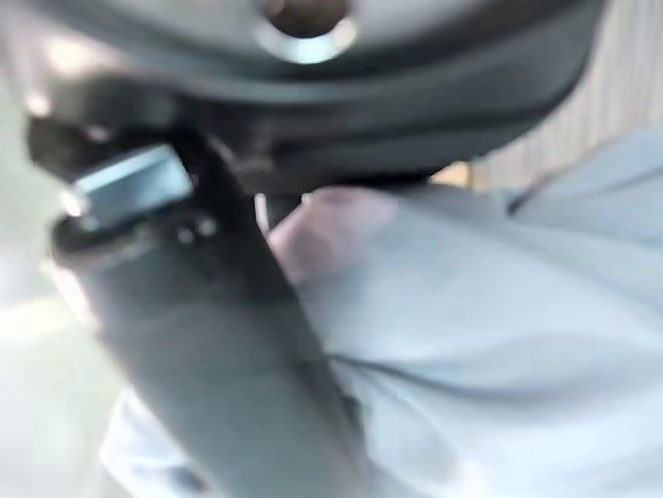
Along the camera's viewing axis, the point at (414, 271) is 8.0 centimeters out.
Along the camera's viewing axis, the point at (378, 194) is 8.8 centimeters out.
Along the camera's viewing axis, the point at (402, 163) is 7.7 centimeters out.
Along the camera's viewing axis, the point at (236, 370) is 6.3 centimeters out.
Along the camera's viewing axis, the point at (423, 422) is 8.0 centimeters out.
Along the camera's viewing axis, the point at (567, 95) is 6.7 centimeters out.
